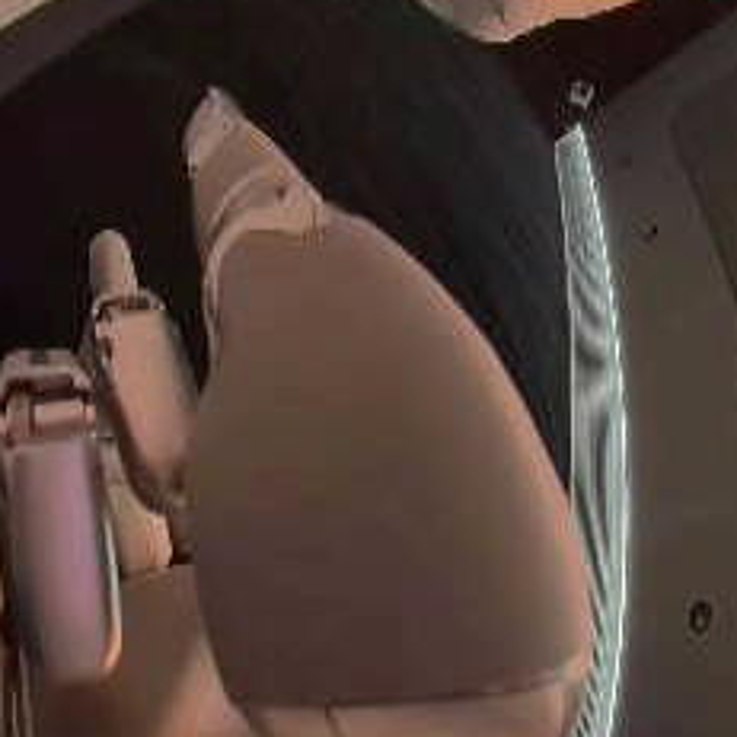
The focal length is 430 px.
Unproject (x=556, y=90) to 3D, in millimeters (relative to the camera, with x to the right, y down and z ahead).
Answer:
(1301, -1358, 2497)

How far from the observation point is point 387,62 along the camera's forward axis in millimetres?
1315

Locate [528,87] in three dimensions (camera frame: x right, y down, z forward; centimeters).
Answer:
(110.1, -137.2, 249.9)

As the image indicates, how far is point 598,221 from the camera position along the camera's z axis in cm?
211.4

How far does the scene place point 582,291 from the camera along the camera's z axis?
2.00 metres

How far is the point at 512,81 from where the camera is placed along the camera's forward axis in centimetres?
230.2

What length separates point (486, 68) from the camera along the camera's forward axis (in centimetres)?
203.5

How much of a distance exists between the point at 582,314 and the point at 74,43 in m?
2.10

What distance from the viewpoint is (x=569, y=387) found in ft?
5.97

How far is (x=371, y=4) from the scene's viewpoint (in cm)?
135.9

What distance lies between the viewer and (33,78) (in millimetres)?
234

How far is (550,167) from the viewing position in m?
2.37

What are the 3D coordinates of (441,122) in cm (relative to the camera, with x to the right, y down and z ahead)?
(29.6, -69.5, 147.4)
